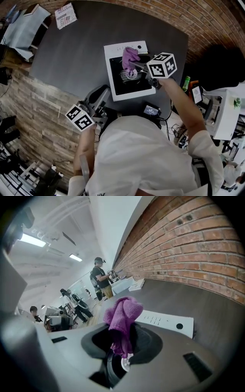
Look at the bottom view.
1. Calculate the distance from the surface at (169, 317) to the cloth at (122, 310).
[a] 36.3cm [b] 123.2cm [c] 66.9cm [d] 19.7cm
[d] 19.7cm
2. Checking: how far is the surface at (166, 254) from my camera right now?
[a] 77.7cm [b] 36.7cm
[b] 36.7cm
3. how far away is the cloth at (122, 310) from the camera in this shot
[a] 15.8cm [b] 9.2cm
[b] 9.2cm
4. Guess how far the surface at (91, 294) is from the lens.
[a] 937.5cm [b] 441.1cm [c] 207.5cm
[b] 441.1cm
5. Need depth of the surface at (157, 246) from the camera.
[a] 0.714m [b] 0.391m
[b] 0.391m
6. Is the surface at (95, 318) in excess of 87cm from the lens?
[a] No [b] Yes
[b] Yes
